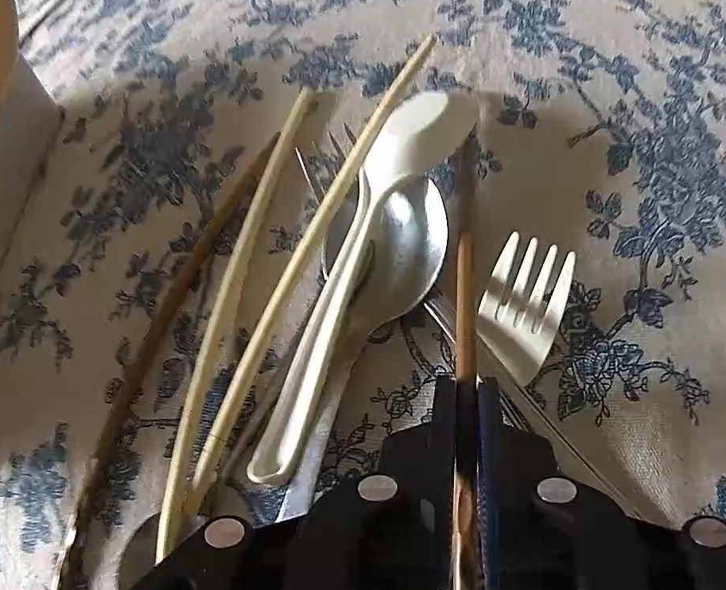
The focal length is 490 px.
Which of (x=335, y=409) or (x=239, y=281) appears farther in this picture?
(x=239, y=281)

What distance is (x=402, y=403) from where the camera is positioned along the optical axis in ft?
0.469

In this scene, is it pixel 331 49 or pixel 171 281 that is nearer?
pixel 171 281

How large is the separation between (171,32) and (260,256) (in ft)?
0.613

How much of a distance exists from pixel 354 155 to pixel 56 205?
0.518 ft

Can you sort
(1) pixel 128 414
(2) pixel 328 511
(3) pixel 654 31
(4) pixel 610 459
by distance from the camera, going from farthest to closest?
(3) pixel 654 31
(1) pixel 128 414
(4) pixel 610 459
(2) pixel 328 511

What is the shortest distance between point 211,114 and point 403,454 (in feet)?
0.597

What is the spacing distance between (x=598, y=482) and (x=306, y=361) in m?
0.095

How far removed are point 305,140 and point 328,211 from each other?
5.3cm

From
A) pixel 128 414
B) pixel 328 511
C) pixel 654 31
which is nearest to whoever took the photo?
pixel 328 511

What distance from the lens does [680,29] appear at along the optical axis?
198 millimetres

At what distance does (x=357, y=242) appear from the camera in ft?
0.483

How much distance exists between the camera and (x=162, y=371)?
160mm

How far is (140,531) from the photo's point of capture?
0.137 m

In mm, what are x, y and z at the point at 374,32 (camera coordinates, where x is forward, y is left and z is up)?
(220, -1, 129)

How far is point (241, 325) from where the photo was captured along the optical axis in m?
0.162

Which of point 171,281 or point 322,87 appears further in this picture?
point 322,87

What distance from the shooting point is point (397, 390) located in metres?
0.145

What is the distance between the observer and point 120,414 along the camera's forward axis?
15.6cm

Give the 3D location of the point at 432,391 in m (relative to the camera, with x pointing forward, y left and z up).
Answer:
(0.143, -0.020, -0.029)

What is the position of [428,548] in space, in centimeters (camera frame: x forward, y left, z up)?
(7.1, -0.9, -4.1)

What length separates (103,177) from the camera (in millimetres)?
207

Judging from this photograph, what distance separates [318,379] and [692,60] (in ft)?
0.756
